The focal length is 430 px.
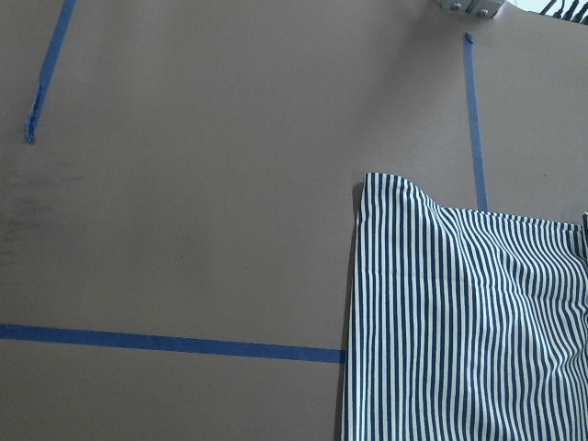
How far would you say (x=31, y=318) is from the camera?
0.300 meters

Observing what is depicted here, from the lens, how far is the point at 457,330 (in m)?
0.349

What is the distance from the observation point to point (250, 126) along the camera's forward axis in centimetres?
38.2

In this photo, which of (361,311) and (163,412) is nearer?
(163,412)

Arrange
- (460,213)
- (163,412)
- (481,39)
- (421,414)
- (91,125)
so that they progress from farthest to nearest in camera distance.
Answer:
(481,39) → (460,213) → (91,125) → (421,414) → (163,412)

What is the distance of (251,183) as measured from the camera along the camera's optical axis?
364 millimetres

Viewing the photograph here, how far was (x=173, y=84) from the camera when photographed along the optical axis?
1.253ft

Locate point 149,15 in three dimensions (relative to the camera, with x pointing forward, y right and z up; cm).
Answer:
(40.2, -13.7, 19.6)

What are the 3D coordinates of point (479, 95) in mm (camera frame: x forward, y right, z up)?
(443, 192, 133)

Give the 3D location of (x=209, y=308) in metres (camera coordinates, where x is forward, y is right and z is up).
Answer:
(0.324, -0.065, -0.065)

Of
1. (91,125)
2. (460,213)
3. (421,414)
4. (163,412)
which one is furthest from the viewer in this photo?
(460,213)

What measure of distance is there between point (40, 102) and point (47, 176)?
69 mm

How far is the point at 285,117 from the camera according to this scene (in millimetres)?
392

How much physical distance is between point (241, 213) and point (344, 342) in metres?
0.133

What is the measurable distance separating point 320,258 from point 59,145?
0.756 ft

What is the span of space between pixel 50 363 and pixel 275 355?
15.6 cm

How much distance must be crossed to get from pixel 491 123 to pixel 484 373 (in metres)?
0.245

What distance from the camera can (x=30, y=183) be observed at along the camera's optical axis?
1.085ft

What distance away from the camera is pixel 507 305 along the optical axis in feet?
1.188

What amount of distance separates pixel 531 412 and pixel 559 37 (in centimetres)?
41.6

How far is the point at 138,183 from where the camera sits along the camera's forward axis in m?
0.346

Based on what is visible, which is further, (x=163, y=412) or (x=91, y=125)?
(x=91, y=125)
